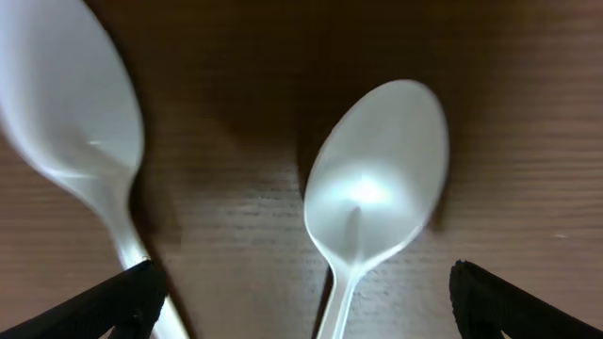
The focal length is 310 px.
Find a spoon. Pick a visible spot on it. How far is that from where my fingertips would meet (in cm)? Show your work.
Where the fingertips would meet: pixel (300, 278), depth ≈ 9.5 cm
Spoon: pixel (377, 179), depth ≈ 8.8 cm
Forward = object depth - fingertip depth = 8.8 - 9.5 = -0.7 cm
Right of the fingertips ≈ 2.2 cm
Down from the fingertips ≈ -3.1 cm
Total distance = sqrt(forward^2 + right^2 + down^2) = sqrt((-0.7)^2 + 2.2^2 + (-3.1)^2) = 3.9 cm
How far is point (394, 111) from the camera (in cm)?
8.6
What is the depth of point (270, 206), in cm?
10.1
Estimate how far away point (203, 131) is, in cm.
9.0
